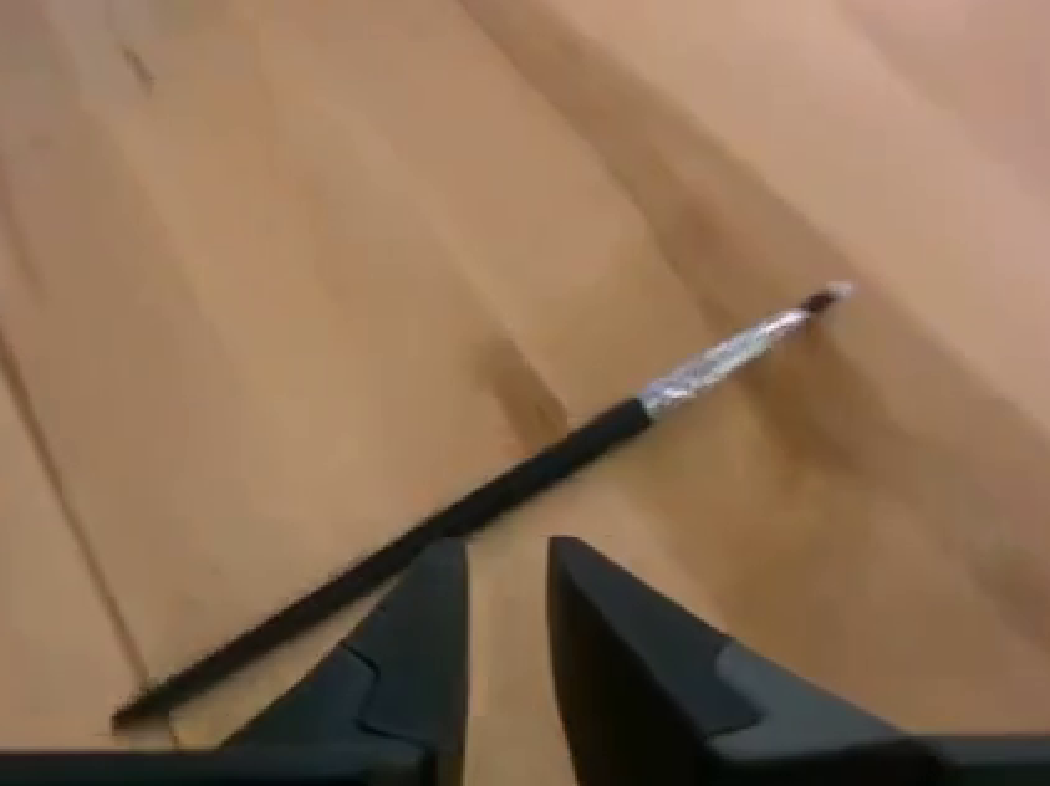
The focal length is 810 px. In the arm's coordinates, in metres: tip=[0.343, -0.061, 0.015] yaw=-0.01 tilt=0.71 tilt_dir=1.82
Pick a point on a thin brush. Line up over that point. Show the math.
Thin brush: pixel (471, 511)
Spot straight below the gripper: (541, 601)
Error right in the picture ~ -0.011 m
Error up in the picture ~ 0.015 m
Picture right, in the arm's axes = (cos(yaw), sin(yaw)) = (cos(-0.01), sin(-0.01)) = (1.000, -0.010)
Picture up, in the arm's axes = (-sin(yaw), cos(yaw)) = (0.010, 1.000)
Move = error right * picture right + error up * picture up = -0.011 * (1.000, -0.010) + 0.015 * (0.010, 1.000) = (-0.011, 0.015) m
Target = tip + move = (0.343, -0.061) + (-0.011, 0.015) = (0.332, -0.046) m
Length of the move = sqrt((-0.011)**2 + 0.015**2) = 0.019 m
Lined up to begin with (within 0.02 m)? 0.019 < 0.02, so yes
